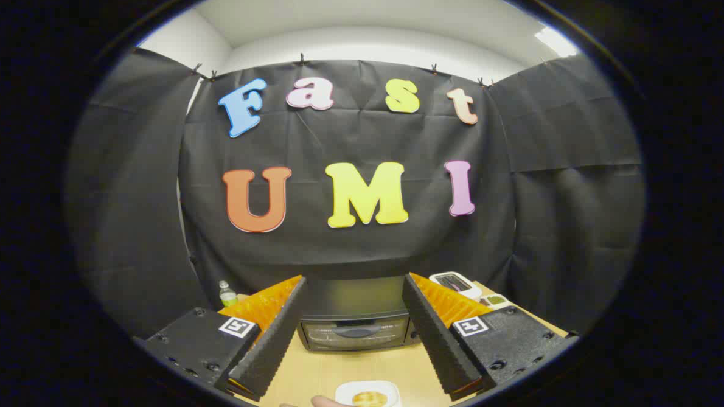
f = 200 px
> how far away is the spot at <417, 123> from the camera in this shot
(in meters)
0.897 m.
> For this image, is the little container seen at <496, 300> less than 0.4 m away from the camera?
No.
